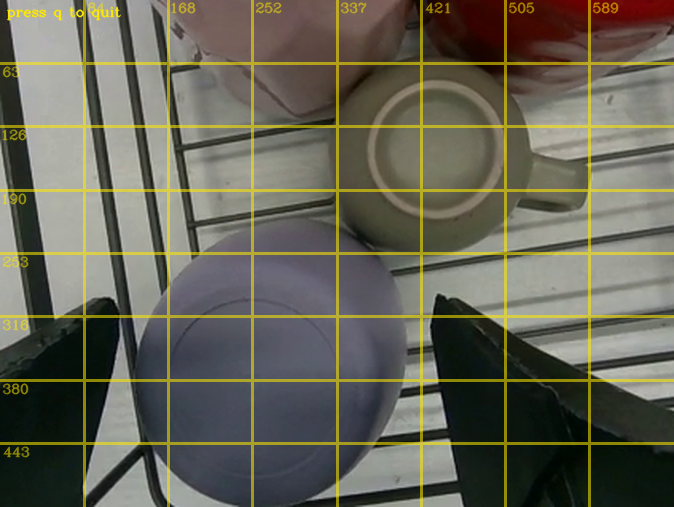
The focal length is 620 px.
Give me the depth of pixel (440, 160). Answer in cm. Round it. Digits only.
18
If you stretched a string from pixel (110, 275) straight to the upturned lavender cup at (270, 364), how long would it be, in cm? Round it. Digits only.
16
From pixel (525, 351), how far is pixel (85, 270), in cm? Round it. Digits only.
20
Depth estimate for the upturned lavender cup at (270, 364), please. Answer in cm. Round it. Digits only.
13
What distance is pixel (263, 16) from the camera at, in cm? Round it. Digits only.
13
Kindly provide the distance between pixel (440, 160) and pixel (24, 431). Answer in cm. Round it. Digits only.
13
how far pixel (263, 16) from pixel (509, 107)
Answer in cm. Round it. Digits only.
8
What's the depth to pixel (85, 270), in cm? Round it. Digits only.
26
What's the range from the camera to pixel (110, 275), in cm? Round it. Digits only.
26
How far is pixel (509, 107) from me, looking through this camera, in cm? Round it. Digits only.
18
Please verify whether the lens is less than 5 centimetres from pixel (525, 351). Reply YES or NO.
NO.
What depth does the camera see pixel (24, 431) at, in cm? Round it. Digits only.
11
